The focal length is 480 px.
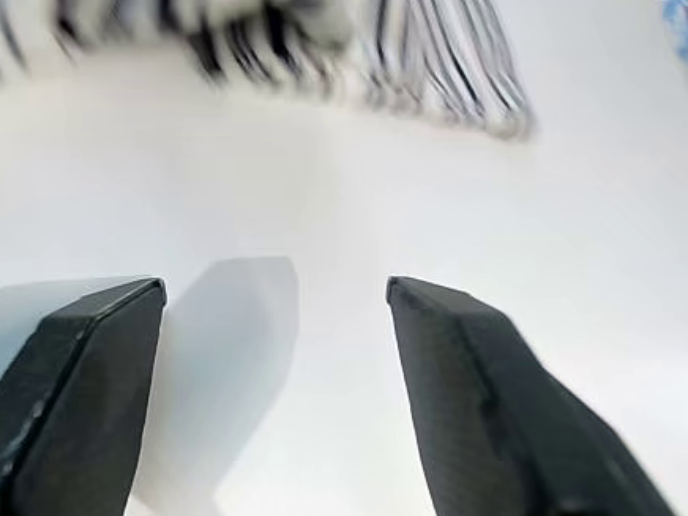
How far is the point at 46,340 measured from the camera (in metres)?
0.064

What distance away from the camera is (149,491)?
3.59 inches

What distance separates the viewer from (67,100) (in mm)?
95

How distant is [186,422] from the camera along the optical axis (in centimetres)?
10.0

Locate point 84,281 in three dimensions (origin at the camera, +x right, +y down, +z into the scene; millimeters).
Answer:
(-53, 5, 93)

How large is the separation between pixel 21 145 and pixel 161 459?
0.069m

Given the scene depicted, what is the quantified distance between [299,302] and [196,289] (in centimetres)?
2.9

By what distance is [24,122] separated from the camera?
8.9 cm

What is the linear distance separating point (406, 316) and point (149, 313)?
0.052 meters

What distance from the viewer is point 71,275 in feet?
0.300

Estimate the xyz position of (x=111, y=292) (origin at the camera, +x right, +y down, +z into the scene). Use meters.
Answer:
(-0.042, 0.006, 0.083)

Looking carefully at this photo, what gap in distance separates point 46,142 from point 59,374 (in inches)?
2.22

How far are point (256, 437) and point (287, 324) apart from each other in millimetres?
29

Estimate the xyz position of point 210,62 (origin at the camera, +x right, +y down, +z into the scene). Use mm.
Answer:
(-36, -53, 126)

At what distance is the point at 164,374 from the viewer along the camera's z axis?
0.328 feet

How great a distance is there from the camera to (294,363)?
0.120 meters

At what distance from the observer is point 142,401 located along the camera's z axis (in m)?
0.086
